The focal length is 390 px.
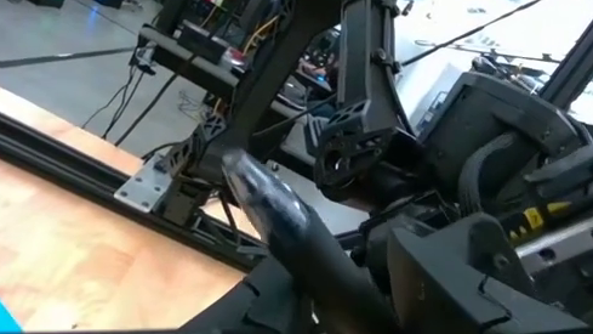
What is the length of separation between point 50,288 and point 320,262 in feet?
1.27

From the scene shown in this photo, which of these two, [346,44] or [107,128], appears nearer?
[346,44]

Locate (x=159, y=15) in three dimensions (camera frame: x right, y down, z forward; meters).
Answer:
(-0.340, -0.376, 0.989)

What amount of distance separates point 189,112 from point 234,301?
3662 mm

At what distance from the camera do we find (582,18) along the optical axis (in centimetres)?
327.8

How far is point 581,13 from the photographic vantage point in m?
3.29

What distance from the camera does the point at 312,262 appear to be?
0.08m

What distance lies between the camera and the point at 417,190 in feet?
0.78

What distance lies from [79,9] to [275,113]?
4.86 meters

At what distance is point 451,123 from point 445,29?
16.428ft

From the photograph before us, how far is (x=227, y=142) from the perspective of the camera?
49.8 cm

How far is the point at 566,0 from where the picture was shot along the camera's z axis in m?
3.42

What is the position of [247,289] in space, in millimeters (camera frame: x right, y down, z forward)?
(-9, 22, 70)

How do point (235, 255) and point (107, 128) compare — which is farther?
point (107, 128)

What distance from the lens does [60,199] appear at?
48.3 cm

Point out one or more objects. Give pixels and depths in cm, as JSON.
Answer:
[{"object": "dark pen", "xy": [284, 228], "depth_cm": 7.5}]

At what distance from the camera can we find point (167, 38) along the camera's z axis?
0.95m

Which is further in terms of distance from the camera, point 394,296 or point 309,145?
point 309,145
